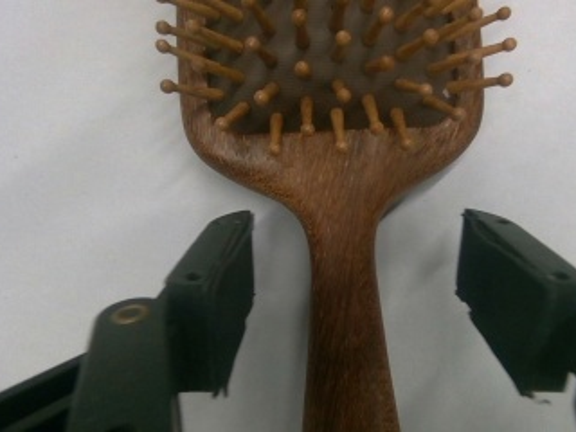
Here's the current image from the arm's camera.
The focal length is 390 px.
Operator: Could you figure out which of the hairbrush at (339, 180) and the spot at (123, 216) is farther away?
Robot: spot at (123, 216)
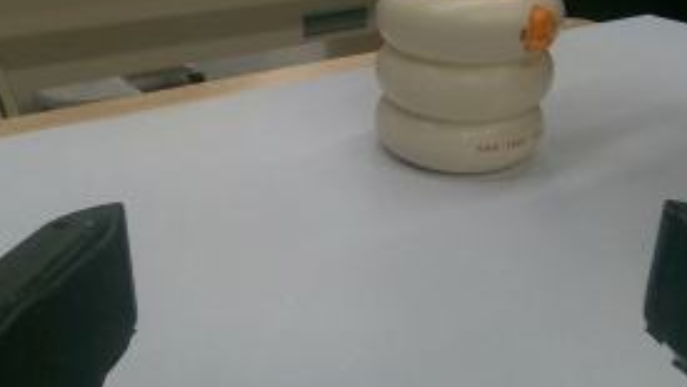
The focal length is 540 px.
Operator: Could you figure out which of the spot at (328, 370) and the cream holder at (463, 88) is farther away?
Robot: cream holder at (463, 88)
